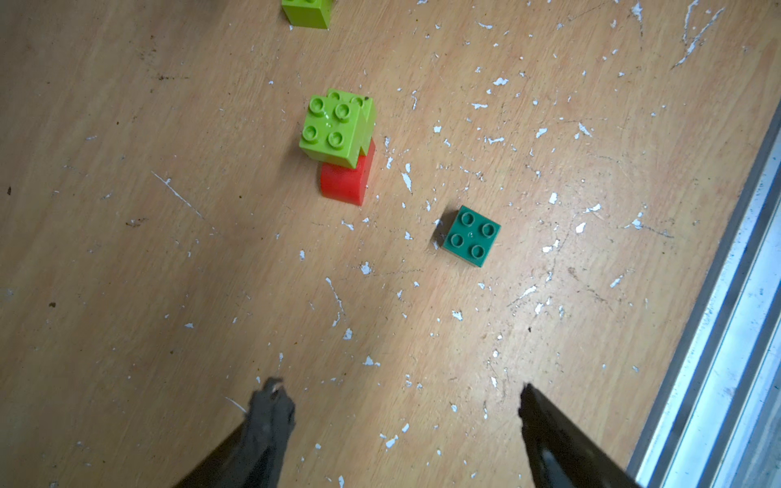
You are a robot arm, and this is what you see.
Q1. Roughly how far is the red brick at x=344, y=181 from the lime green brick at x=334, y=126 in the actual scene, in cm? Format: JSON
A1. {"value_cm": 4.4}

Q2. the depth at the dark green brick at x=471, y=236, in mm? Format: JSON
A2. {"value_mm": 196}

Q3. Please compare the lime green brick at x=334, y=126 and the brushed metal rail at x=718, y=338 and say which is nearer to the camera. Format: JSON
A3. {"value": "lime green brick"}

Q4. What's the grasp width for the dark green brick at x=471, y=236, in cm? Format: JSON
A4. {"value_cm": 3.1}

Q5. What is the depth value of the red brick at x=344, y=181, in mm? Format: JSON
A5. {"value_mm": 202}

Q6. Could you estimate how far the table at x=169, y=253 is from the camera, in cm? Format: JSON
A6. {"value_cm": 22.6}

